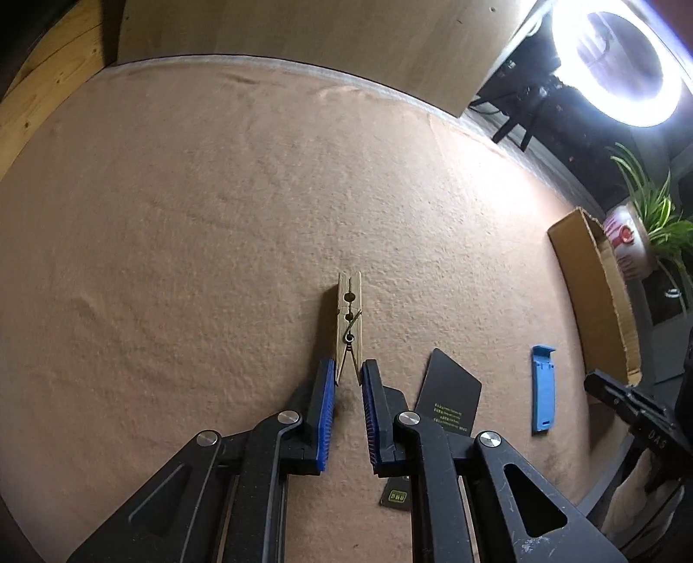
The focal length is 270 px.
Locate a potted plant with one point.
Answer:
(650, 216)

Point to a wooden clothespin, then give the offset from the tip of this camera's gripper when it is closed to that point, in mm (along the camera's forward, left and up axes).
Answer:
(348, 312), offset (4, -1, 26)

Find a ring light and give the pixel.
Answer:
[624,65]

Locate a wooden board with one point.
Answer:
[302,39]

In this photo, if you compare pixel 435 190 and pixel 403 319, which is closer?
pixel 403 319

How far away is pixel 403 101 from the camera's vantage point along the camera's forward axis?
28.4 centimetres

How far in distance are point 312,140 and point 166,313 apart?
16.7 centimetres

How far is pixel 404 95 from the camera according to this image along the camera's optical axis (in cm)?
29.7

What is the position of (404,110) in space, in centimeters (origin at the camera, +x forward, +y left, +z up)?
(26.6, -7.0, 22.6)

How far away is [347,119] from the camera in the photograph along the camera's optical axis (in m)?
0.217

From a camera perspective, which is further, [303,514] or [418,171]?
[418,171]

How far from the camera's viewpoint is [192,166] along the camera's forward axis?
14.5 centimetres

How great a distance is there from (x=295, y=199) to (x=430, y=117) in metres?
0.256

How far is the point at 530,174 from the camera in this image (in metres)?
0.367

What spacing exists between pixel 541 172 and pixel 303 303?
0.593 metres

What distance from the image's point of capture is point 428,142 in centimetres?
25.2

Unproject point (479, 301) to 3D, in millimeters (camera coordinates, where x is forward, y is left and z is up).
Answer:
(188, -101, -5)

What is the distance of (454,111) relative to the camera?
0.324m

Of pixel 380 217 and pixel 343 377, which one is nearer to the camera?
pixel 343 377

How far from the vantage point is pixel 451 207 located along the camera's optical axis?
217mm

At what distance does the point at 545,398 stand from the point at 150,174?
0.360m
